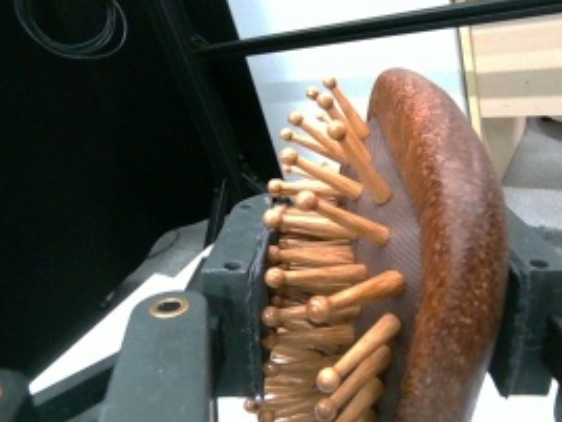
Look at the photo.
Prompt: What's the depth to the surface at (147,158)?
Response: 149.8 cm

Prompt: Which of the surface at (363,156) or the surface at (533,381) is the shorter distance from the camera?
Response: the surface at (533,381)

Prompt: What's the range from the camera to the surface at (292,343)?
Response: 9.0 cm

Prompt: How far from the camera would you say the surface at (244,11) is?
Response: 147.7 cm

